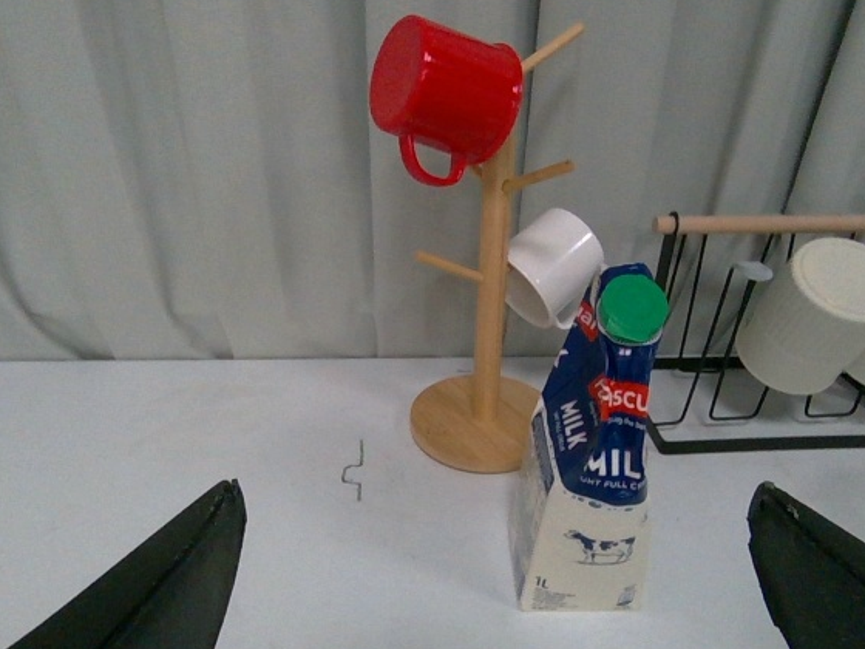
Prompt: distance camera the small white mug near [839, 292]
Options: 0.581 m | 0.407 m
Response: 0.407 m

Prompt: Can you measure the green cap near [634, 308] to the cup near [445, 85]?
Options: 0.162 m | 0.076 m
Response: 0.162 m

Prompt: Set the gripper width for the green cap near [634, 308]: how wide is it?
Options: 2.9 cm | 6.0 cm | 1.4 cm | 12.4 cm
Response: 2.9 cm

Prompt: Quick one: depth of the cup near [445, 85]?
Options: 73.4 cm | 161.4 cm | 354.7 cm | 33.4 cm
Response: 33.4 cm

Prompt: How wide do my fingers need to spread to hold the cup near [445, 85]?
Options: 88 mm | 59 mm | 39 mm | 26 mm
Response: 88 mm

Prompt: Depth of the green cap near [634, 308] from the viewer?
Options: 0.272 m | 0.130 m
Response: 0.272 m

